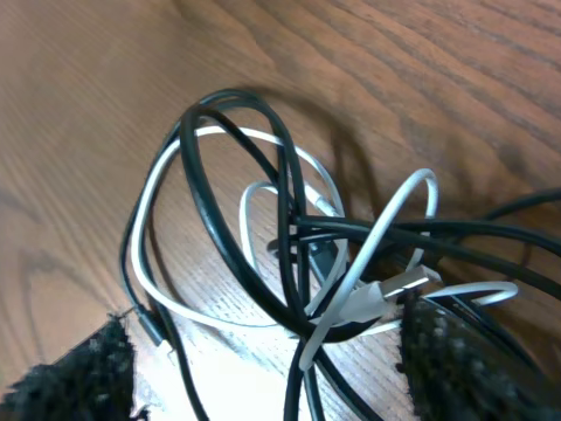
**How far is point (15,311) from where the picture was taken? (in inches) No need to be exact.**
Approx. 11 inches.

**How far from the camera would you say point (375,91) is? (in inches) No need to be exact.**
Approx. 8 inches.

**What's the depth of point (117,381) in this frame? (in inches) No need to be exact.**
Approx. 3 inches.

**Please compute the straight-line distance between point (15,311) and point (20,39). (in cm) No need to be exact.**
Approx. 23 centimetres.

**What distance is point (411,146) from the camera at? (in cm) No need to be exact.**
Approx. 19 centimetres.

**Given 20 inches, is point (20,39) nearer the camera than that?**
Yes.

